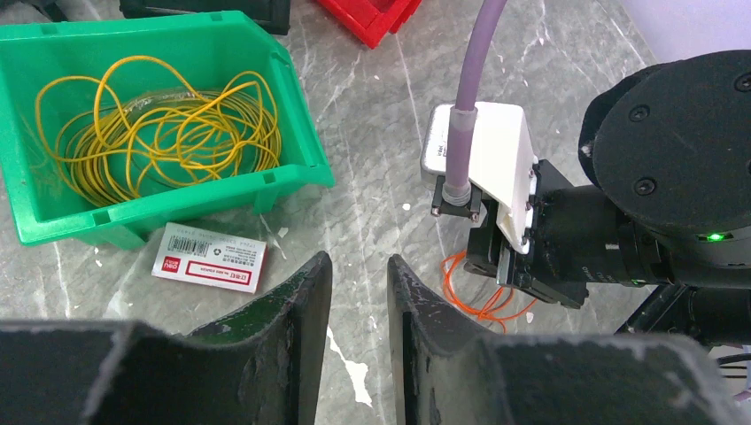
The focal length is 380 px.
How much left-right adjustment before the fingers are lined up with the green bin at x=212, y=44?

4.2 inches to the left

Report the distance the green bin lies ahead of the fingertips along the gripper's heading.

6.8 inches

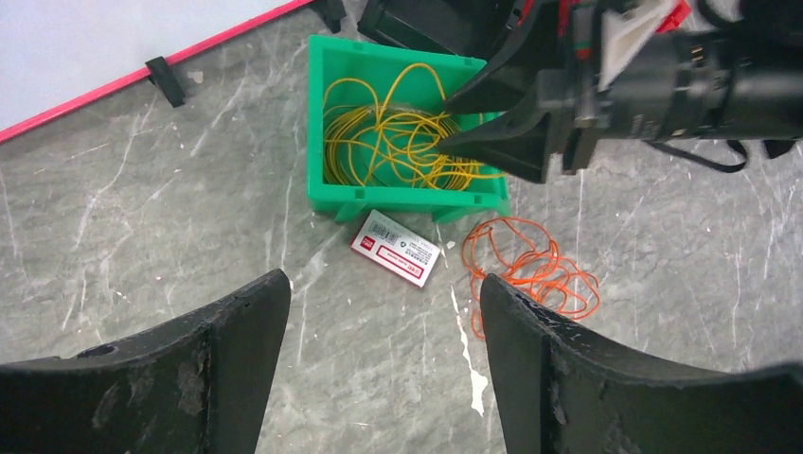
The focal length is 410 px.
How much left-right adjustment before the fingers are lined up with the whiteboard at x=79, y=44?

8.4 inches to the left

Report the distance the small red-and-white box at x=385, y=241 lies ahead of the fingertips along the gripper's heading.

5.0 inches

